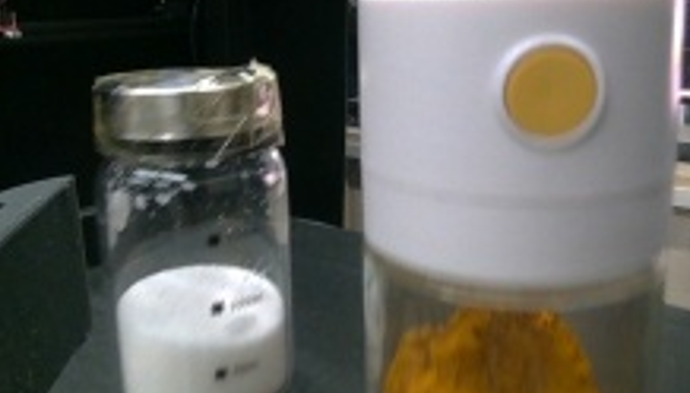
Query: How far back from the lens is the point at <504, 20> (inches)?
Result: That's 4.6 inches.
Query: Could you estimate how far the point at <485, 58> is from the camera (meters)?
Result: About 0.119 meters.
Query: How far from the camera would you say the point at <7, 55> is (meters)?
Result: I'd say 1.308 meters.
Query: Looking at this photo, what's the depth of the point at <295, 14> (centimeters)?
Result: Close to 158.1 centimeters.
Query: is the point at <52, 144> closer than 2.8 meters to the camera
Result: yes
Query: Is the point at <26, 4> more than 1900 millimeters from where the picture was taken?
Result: no
